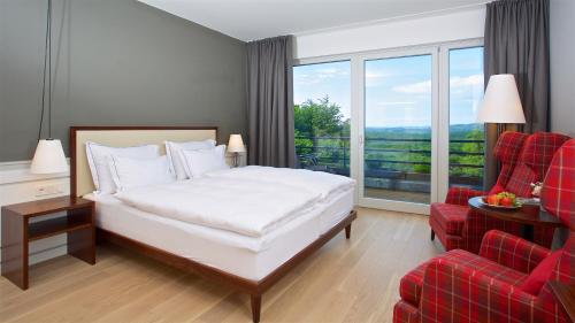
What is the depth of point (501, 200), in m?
2.182
